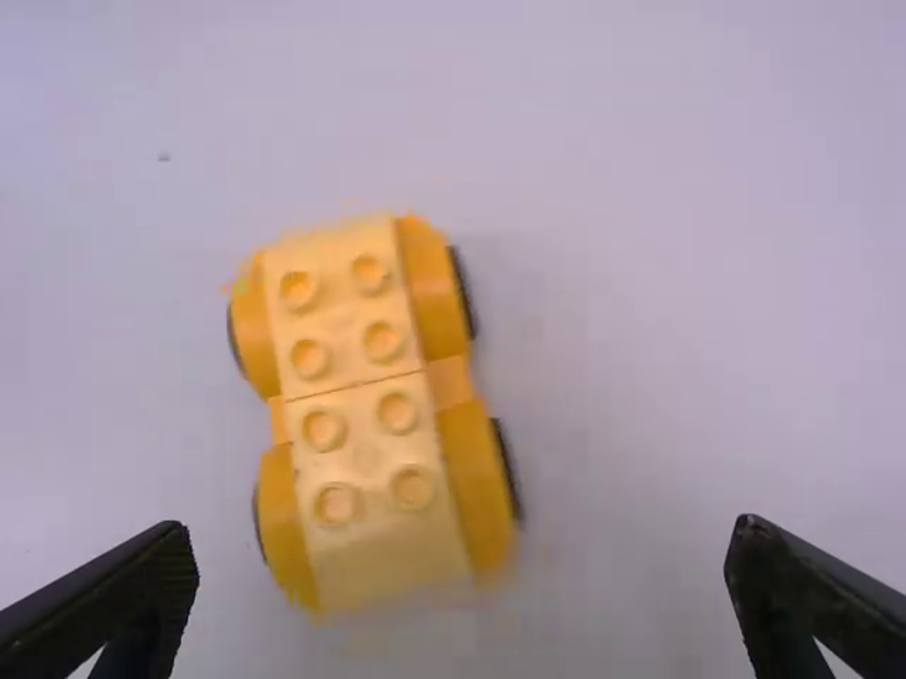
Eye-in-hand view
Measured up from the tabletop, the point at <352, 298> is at 0.037 m.
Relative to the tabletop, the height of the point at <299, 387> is 0.037 m.
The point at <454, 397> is 0.021 m above the tabletop.
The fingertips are 0.056 m off the tabletop.
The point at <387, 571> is 0.034 m above the tabletop.
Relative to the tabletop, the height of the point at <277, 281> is 0.038 m.
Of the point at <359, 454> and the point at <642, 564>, the point at <642, 564> is lower.
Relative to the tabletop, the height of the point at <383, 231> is 0.036 m.
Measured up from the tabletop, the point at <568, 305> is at 0.000 m.
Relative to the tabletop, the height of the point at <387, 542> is 0.038 m.
